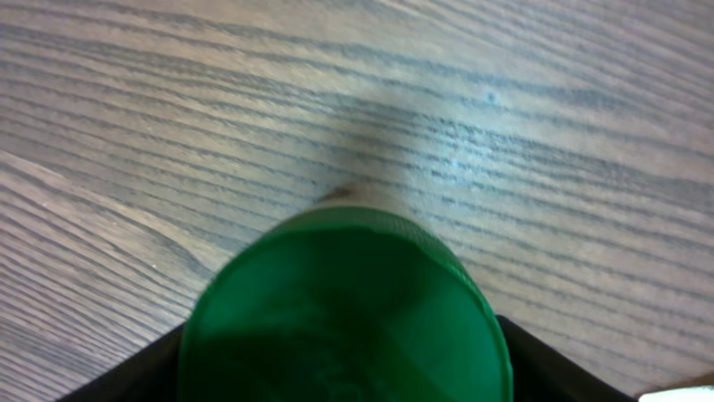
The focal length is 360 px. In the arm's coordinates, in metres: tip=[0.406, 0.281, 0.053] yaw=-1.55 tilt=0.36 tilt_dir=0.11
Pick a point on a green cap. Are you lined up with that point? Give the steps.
Green cap: at (343, 316)
Spot straight below the gripper: (353, 332)
Offset right in the picture ~ -0.001 m
Offset up in the picture ~ 0.016 m
Picture right, in the arm's axes = (cos(yaw), sin(yaw)) = (cos(-1.55), sin(-1.55)) = (0.021, -1.000)
Picture up, in the arm's axes = (-sin(yaw), cos(yaw)) = (1.000, 0.021)
Move = offset right * picture right + offset up * picture up = -0.001 * (0.021, -1.000) + 0.016 * (1.000, 0.021) = (0.016, 0.001) m
Goal = tip + move = (0.406, 0.281) + (0.016, 0.001) = (0.422, 0.282) m
Distance to move = sqrt(0.016**2 + 0.001**2) = 0.016 m
Lined up (within 0.02 m)? 0.016 < 0.02, so yes
